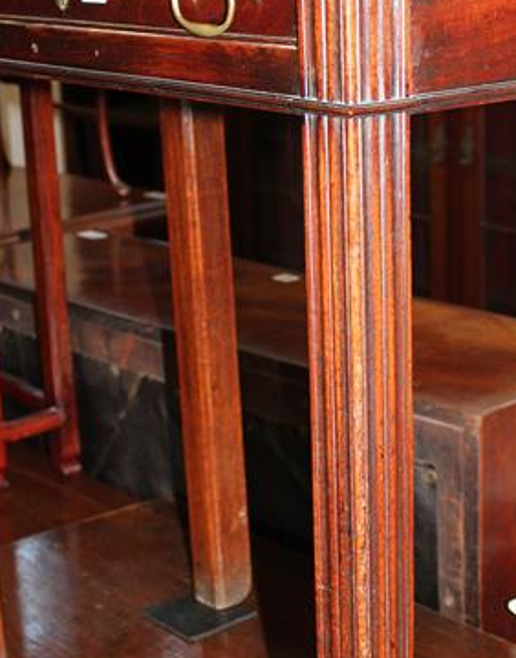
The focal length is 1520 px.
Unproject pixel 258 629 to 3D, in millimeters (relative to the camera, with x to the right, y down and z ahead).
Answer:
(1, 368, 1842)

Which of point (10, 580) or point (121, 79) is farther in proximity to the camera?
point (10, 580)

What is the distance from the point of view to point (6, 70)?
1.39 metres

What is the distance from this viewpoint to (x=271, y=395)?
2.10 m

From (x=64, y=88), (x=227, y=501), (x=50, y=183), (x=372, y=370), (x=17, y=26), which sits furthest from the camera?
(x=64, y=88)

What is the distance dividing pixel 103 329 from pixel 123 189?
0.93 metres

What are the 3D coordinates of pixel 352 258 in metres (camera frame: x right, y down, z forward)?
(0.06, -0.05, 1.03)

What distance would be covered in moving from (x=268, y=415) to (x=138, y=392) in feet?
0.93

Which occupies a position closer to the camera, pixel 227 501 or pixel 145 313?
pixel 227 501

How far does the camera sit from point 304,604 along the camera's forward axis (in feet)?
6.24

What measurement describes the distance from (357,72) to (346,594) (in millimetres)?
372

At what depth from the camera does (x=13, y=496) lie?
2.32m

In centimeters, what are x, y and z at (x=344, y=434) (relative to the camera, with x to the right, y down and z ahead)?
(6, 7, 106)

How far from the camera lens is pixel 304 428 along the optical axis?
6.76ft

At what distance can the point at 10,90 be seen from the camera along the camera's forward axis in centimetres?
421

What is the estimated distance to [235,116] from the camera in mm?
3813

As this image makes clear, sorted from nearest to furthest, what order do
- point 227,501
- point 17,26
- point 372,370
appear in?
point 372,370 < point 17,26 < point 227,501

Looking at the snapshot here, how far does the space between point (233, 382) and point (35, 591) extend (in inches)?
16.0

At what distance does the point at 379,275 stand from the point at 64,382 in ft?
4.54

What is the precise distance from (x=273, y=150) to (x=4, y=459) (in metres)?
1.61

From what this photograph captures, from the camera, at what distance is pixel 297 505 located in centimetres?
212

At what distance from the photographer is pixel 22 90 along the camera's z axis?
2228 mm

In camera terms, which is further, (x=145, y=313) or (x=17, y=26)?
(x=145, y=313)
